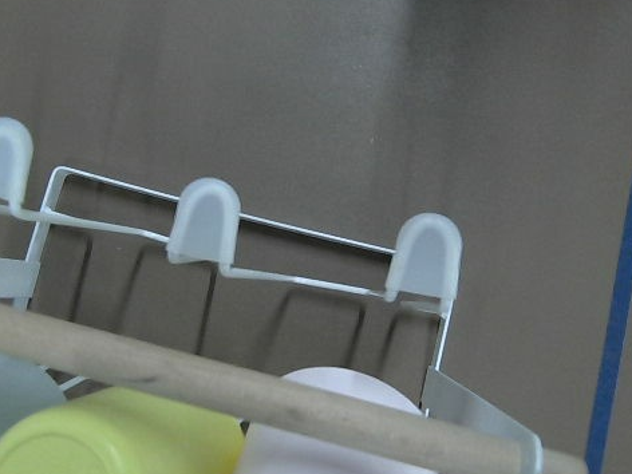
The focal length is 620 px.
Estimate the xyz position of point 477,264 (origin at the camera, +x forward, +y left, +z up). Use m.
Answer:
(0.343, -0.089, -0.015)

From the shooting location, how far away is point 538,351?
338 millimetres

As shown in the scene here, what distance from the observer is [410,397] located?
0.336 m

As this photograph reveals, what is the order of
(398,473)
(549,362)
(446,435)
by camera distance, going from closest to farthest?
(446,435)
(398,473)
(549,362)

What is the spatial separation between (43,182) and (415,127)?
0.213m

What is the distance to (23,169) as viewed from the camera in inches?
7.57

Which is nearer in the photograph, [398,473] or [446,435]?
[446,435]

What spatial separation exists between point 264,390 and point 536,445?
0.073 m

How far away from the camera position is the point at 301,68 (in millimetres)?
356

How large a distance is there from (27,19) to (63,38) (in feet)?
0.081

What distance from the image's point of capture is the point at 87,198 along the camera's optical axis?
34.7 cm

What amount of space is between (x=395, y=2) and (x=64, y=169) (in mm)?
209

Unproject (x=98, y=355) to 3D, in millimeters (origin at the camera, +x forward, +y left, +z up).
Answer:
(167, 59, -32)

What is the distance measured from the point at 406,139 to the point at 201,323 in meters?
0.154

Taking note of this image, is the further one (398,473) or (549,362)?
(549,362)

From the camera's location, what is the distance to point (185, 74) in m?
0.356

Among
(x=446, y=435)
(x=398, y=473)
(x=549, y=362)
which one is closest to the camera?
(x=446, y=435)

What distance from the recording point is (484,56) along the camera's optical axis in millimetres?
356

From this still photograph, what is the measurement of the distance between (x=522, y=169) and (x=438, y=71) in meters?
0.073

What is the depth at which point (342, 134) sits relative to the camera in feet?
1.154

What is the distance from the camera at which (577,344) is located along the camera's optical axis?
0.338 m

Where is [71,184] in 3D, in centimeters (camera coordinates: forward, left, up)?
(34.8, 13.8, 3.0)
